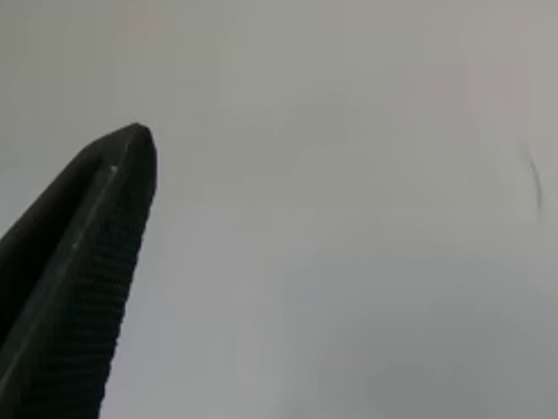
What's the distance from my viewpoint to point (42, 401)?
83 millimetres

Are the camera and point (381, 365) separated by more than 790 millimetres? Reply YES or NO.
NO

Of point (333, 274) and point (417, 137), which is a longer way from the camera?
Point (417, 137)

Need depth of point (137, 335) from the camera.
347 millimetres

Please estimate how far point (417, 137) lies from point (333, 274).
113 millimetres

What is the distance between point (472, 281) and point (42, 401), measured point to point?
302 millimetres

